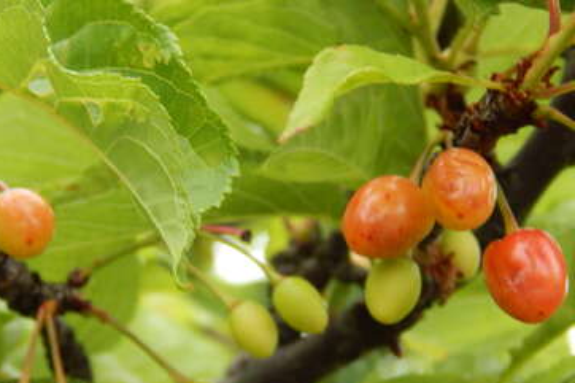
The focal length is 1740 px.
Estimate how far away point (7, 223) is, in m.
0.335
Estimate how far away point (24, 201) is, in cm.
33.6
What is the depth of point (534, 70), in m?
0.313
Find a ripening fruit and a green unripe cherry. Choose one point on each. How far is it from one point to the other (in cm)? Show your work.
Ripening fruit: at (526, 274), depth ≈ 31.4 cm
Green unripe cherry: at (393, 290), depth ≈ 33.3 cm
Difference in the image plane ≈ 2.2 cm
Depth difference = 33.3 − 31.4 = 1.9 cm
Straight-line distance = √(difference in the image plane² + depth difference²) = √(2.2² + 1.9²) = 2.9 cm
